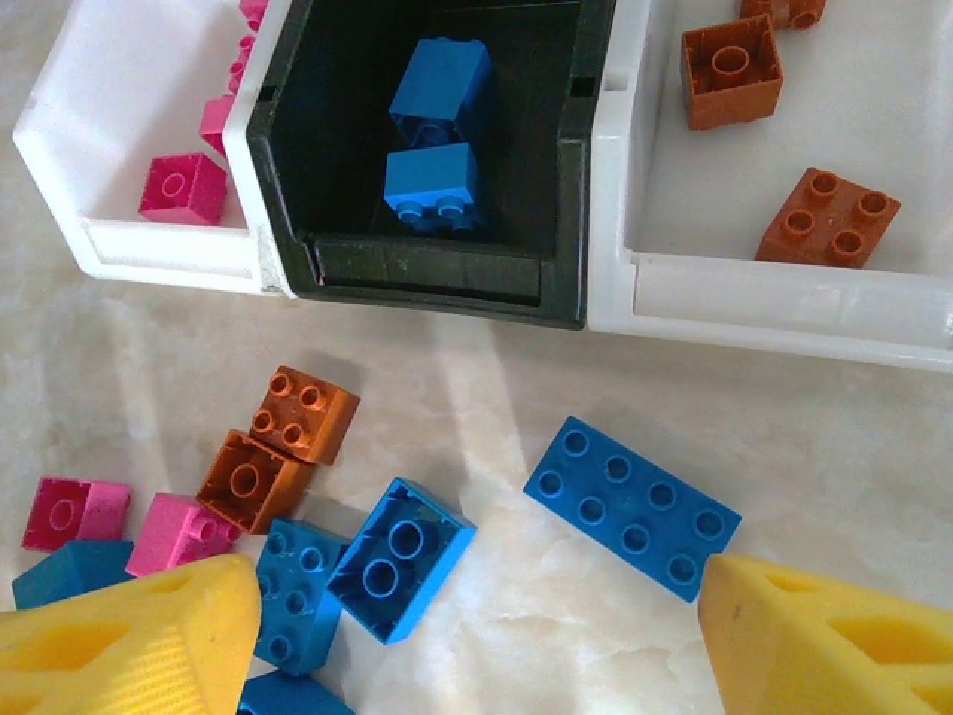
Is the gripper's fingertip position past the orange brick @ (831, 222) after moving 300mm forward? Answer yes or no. Yes.
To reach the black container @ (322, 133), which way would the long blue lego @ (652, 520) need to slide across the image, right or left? Left.
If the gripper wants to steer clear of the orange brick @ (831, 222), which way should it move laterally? Left.
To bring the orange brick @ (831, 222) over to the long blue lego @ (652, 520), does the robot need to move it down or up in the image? Down.
